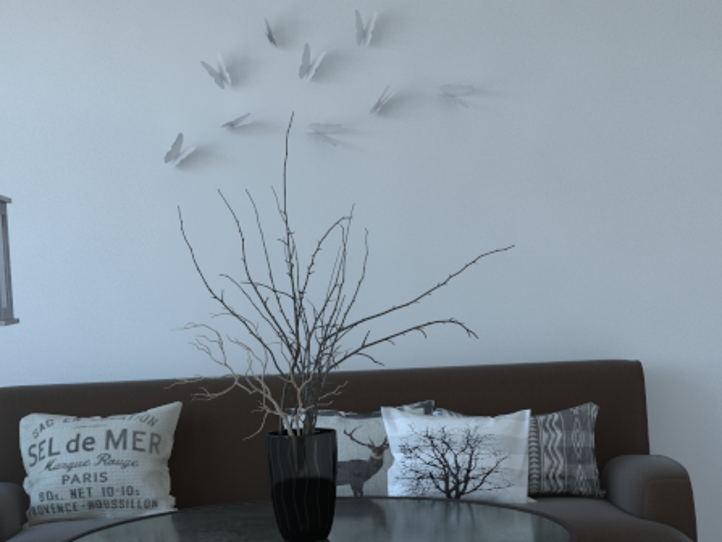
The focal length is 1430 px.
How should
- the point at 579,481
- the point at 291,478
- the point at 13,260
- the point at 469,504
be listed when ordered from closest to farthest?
1. the point at 291,478
2. the point at 469,504
3. the point at 579,481
4. the point at 13,260

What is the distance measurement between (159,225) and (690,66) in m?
1.83

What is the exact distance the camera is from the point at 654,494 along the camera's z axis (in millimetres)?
4055

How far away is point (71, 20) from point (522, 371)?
1.88 meters

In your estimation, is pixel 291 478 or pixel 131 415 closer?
pixel 291 478

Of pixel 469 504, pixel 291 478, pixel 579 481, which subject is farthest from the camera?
pixel 579 481

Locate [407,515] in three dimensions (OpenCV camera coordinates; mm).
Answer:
(126, 658, 3817)

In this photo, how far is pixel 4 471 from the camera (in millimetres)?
4509

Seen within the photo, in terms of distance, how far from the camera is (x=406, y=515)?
12.5ft

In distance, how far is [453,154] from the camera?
4830 mm

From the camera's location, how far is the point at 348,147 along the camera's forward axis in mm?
4819

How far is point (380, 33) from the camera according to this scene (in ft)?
15.8

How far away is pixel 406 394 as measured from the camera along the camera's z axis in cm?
457

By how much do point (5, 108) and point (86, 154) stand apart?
305 mm

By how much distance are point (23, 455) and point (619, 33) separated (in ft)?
7.80

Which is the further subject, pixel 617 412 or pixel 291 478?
pixel 617 412

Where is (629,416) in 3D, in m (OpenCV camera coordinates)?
(0.85, 0.47, 4.58)

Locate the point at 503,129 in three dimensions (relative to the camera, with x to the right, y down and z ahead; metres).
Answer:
(0.47, -0.46, 4.83)

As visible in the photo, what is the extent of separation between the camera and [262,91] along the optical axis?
4812 millimetres

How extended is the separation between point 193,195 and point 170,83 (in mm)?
378

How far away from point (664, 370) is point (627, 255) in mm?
406

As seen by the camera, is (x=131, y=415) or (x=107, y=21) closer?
(x=131, y=415)

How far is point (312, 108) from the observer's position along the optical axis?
4.82m
